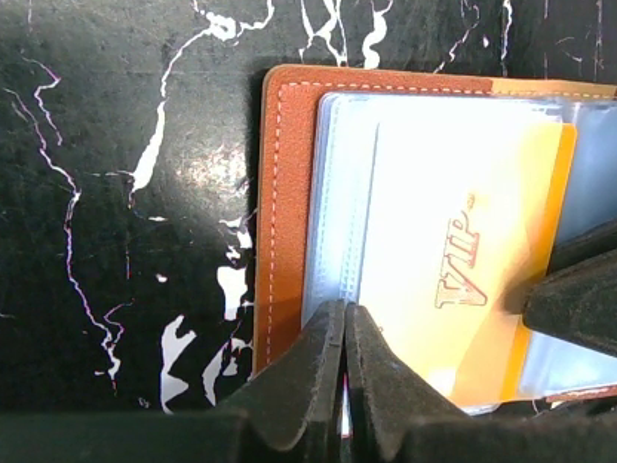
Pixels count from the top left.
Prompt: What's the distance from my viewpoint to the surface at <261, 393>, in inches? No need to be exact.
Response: 3 in

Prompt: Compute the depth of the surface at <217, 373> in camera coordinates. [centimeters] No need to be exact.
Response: 15 cm

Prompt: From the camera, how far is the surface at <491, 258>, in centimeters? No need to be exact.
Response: 15 cm

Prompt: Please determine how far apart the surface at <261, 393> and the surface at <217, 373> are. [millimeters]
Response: 66 mm

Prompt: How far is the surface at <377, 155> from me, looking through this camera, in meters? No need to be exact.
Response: 0.14 m

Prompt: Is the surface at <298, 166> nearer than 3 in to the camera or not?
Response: No

